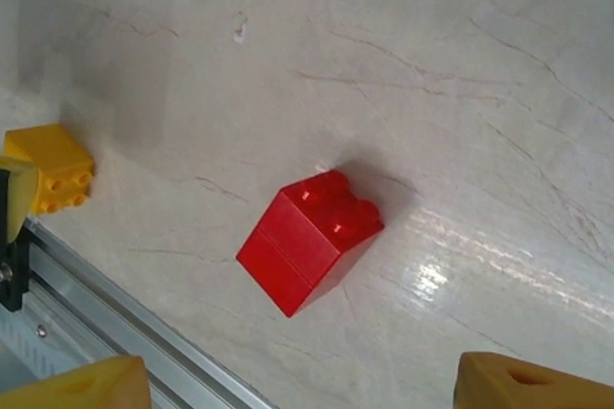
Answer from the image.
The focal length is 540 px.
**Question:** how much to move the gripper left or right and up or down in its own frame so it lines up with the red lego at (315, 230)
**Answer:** Move 0.6 centimeters to the right and 2.3 centimeters down.

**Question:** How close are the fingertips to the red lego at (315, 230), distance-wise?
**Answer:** 9.2 centimeters, roughly.

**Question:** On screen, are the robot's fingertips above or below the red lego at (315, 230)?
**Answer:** In the camera image, the robot's fingertips are below the red lego at (315, 230).

